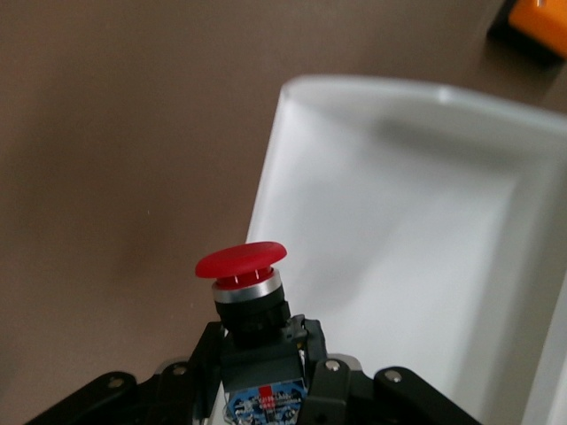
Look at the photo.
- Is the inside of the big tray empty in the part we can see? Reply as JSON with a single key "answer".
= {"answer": "yes"}
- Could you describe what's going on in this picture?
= A black gripper holds a device with a red mushroom-shaped push button on top and a blue circuit board visible below it. Behind it, a white tray rests on a plain brown surface. Part of an orange and black object shows in the top right corner.
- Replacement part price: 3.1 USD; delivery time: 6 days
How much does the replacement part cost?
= 3.1 USD
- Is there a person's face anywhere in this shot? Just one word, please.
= No
- With pixel (445, 265) as zero, what's the depth of pixel (345, 35), in cm?
= 12.7
